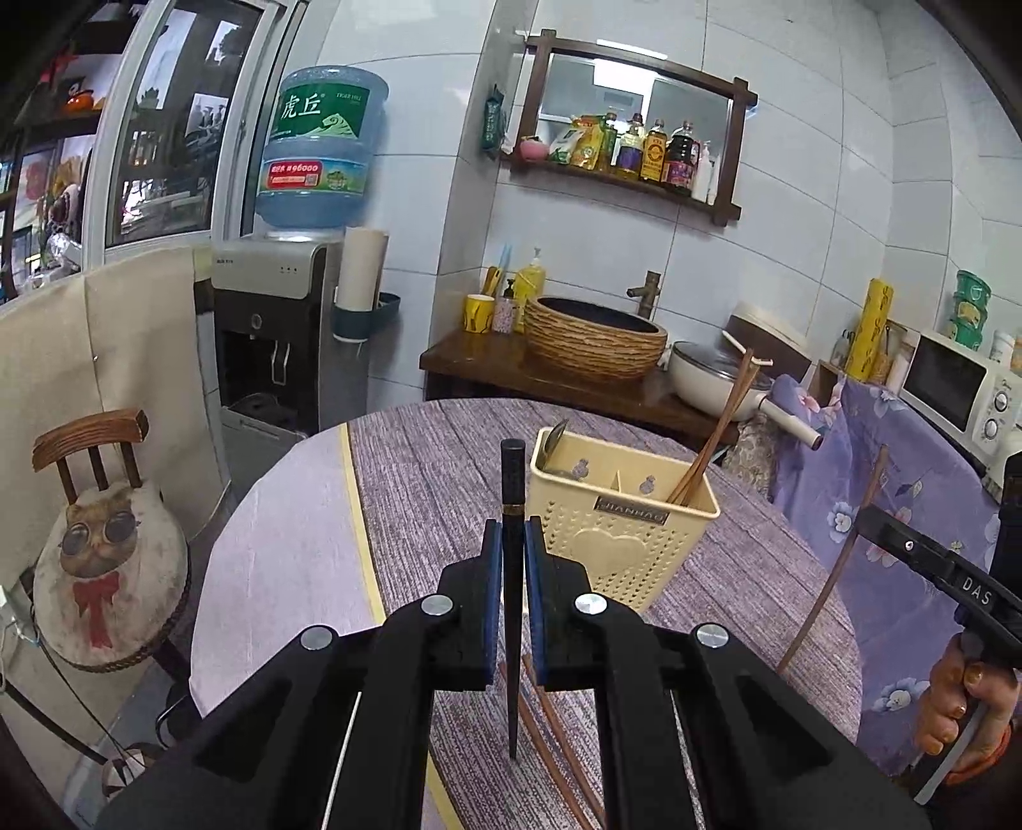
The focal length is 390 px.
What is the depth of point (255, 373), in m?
0.772
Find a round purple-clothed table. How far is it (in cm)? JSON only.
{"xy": [421, 484], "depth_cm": 46.1}
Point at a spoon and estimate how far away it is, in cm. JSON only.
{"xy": [554, 440], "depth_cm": 30.9}
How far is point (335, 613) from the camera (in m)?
0.281
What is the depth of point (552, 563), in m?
0.097
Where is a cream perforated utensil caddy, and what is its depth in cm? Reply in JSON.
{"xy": [623, 533], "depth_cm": 26.8}
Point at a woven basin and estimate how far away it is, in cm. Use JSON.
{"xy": [597, 336], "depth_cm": 84.1}
